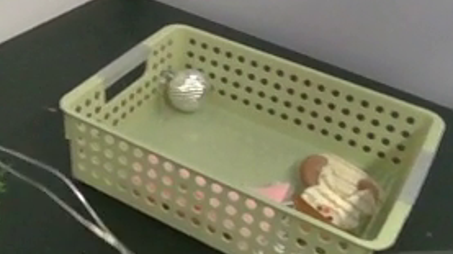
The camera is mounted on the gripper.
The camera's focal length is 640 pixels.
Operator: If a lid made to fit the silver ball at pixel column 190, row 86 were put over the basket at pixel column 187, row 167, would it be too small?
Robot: Yes
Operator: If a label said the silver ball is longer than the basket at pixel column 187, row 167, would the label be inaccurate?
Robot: Yes
